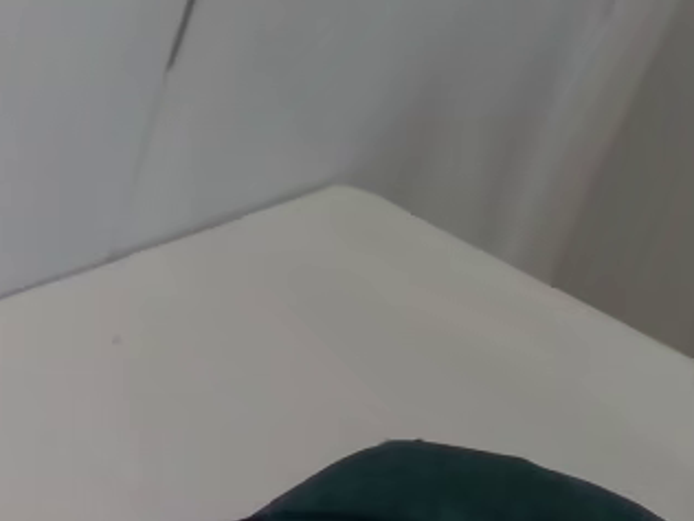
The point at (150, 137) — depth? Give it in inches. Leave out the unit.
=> 24.1
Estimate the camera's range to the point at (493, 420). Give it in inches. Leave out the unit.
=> 25.5
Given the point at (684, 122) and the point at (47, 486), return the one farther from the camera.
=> point at (684, 122)
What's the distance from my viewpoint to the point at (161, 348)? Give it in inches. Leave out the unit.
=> 23.3
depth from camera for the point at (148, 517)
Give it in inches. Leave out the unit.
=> 18.8
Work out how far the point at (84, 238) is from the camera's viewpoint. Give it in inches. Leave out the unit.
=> 24.0
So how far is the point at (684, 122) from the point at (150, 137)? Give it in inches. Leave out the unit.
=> 42.0
